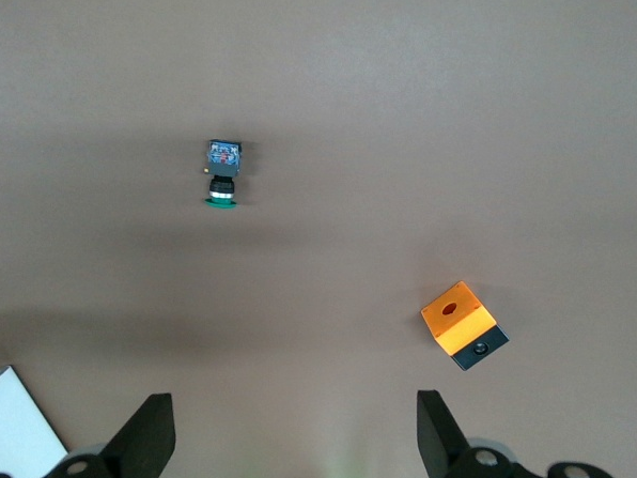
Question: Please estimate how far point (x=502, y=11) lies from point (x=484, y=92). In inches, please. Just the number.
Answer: 3.4

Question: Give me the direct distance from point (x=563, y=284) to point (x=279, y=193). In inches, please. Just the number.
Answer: 16.1

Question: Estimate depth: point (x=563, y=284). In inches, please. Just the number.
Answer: 22.2

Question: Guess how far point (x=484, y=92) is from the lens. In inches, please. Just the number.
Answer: 19.1

